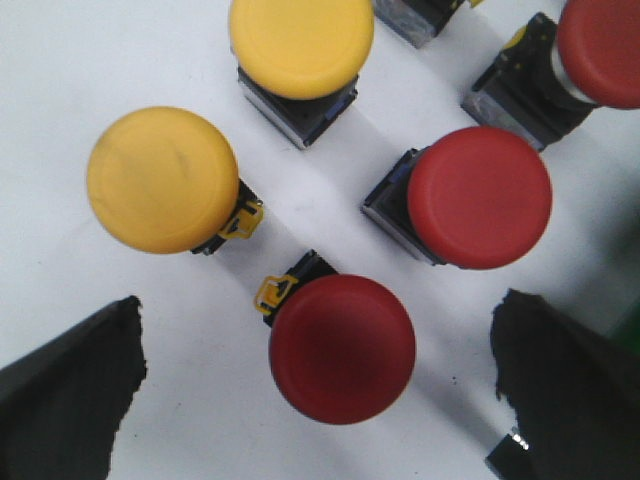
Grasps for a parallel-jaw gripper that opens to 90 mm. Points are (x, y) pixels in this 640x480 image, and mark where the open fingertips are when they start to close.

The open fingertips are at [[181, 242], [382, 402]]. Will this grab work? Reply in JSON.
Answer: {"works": false, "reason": "blocked"}

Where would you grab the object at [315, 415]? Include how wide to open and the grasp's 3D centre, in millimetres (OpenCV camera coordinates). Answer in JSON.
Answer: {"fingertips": [[242, 368], [422, 288]], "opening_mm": 62, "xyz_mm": [4, 34, 154]}

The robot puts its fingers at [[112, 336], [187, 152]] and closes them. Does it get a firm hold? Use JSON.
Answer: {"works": false, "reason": "finger_hits_object"}

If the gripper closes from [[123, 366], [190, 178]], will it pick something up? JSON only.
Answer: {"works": false, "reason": "finger_hits_object"}

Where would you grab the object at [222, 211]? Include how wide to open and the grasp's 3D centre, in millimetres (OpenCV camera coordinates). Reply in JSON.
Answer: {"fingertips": [[145, 280], [227, 102]], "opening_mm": 61, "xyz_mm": [-42, -9, 155]}

